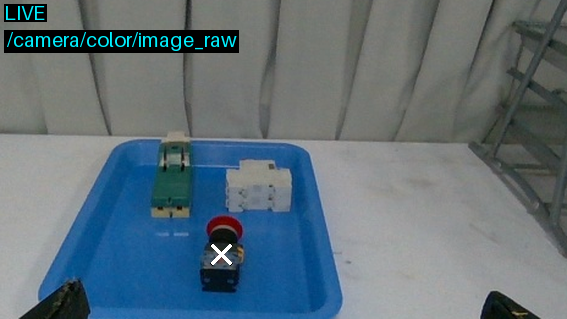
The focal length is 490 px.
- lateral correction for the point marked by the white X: left
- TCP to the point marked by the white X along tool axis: 298mm
